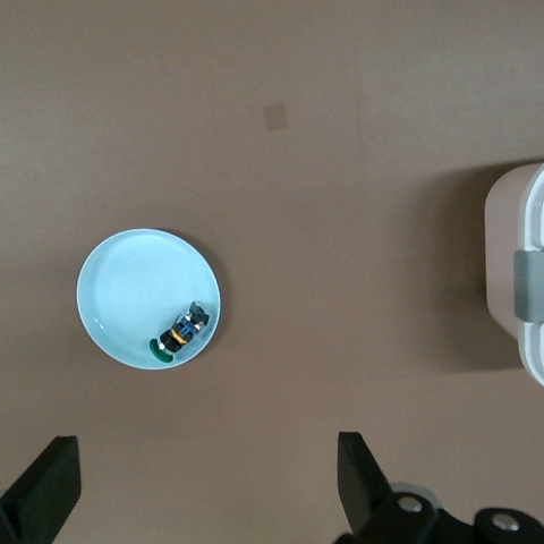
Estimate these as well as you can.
fingertips to the blue plate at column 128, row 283, forward component along the gripper's pointing direction only?
Answer: approximately 0.407 metres
For alignment with the blue plate, how should the TCP move sideways and vertically in the tool frame?
Answer: 0.133 metres to the left / 0.018 metres up
